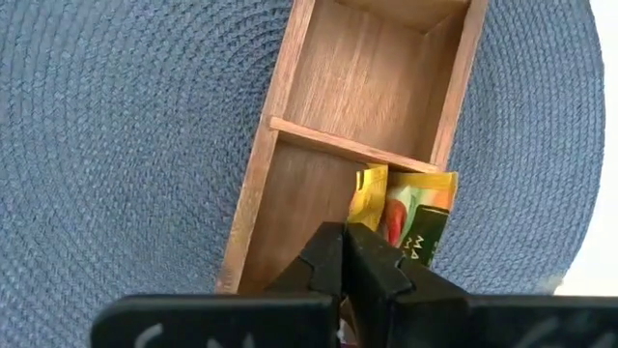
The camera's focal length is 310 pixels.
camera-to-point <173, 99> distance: 15.8 centimetres
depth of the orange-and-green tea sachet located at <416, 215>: 11.4 centimetres
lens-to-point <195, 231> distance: 16.1 centimetres
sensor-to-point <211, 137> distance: 16.1 centimetres
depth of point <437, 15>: 14.0 centimetres
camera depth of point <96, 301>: 15.4 centimetres
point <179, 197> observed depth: 15.9 centimetres
